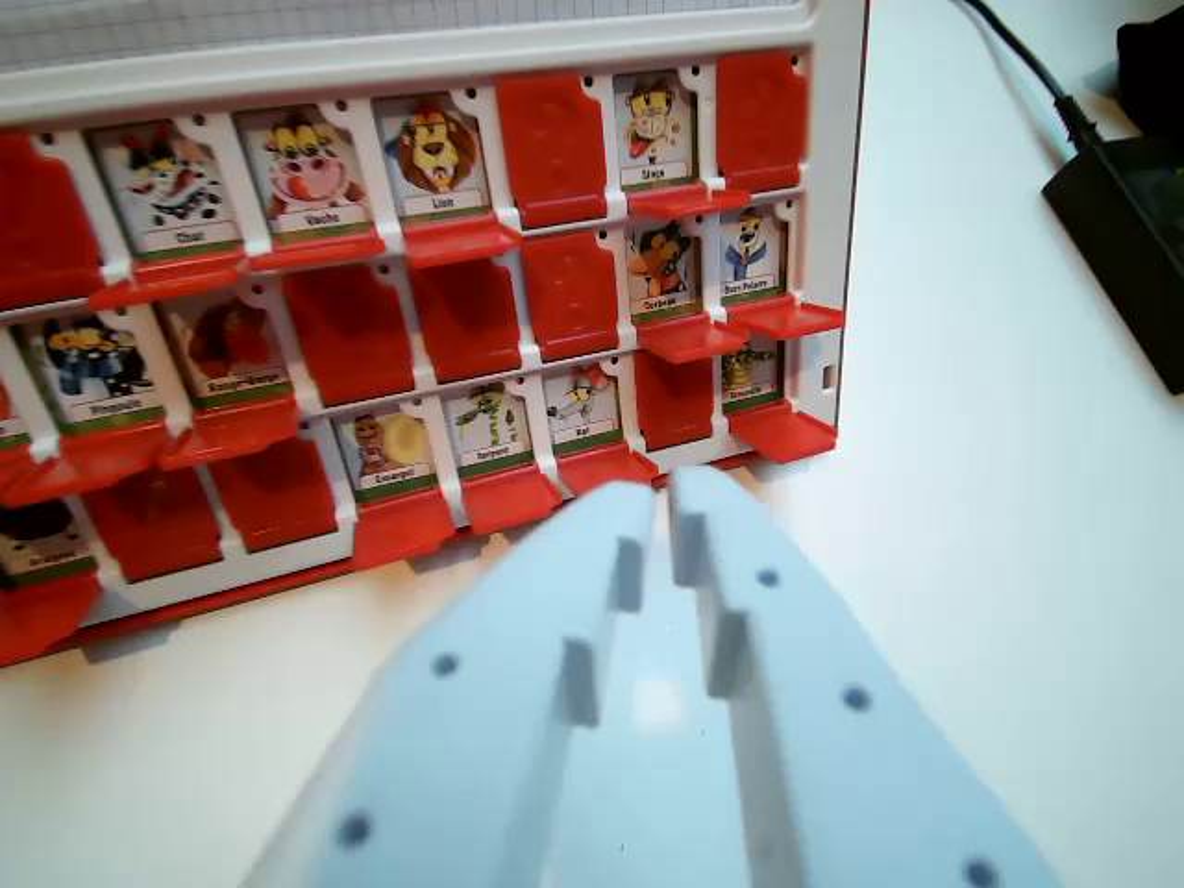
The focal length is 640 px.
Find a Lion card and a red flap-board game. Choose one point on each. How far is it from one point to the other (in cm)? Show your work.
Lion card: pixel (430, 139), depth ≈ 16.7 cm
Red flap-board game: pixel (326, 332), depth ≈ 17.2 cm
Difference in the image plane ≈ 5.7 cm
Depth difference = 17.2 − 16.7 = 0.5 cm
Distance = √(difference in the image plane² + depth difference²) = √(5.7² + 0.5²) = 5.7 cm
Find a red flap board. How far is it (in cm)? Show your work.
Pixel: (552, 137)
Edges: (506, 154), (601, 142)
Size in the image = √((601 − 506)² + (154 − 142)²) = 96 px
Real size ≈ 2.6 cm
Distance from the camera = focal length × real size / size in the image = 640 × 2.6 / 96 = 17.3 cm
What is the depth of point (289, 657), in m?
0.20
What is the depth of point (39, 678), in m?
0.19
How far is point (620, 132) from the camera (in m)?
0.18
